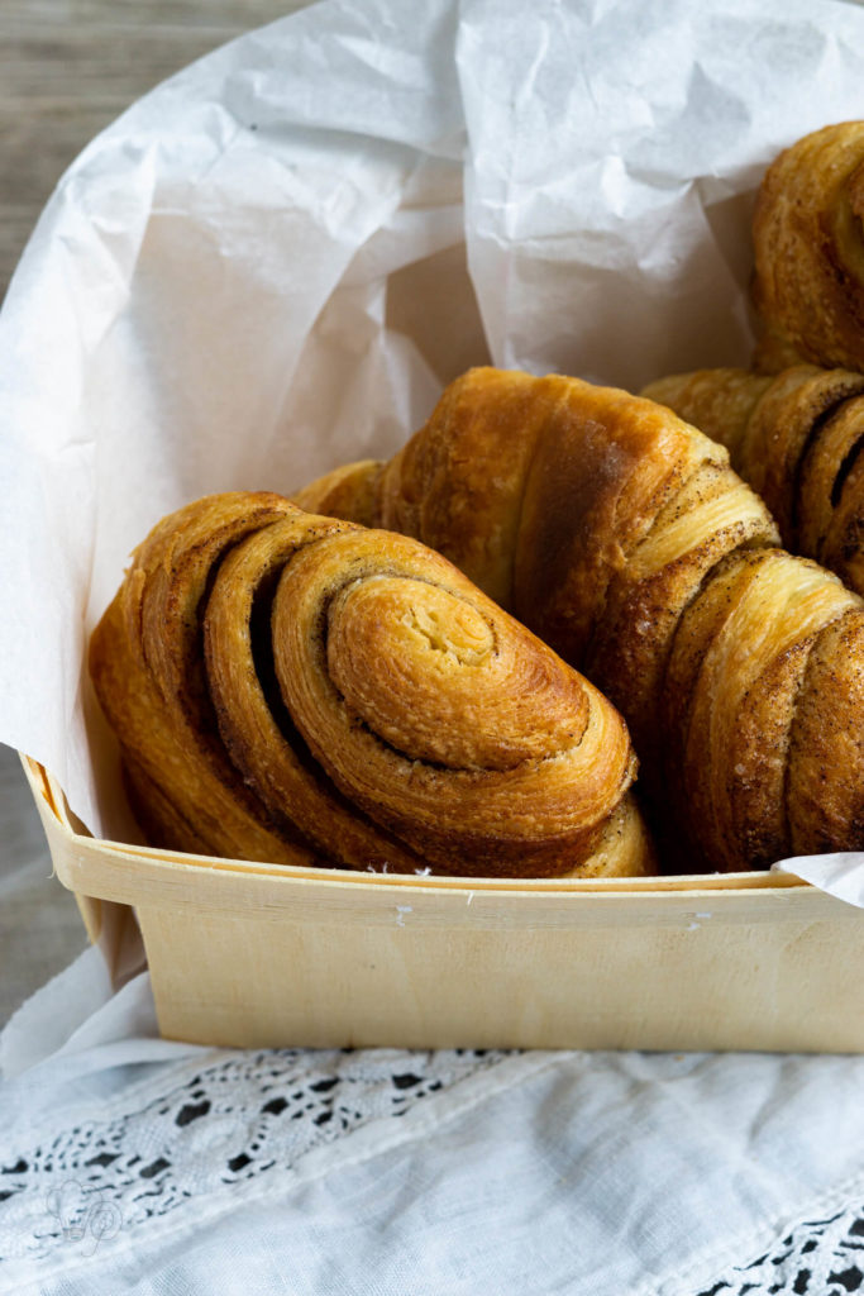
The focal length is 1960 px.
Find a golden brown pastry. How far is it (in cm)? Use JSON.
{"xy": [352, 706], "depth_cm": 32.4}
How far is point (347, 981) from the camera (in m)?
0.347
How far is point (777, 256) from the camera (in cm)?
38.6
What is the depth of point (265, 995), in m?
0.353
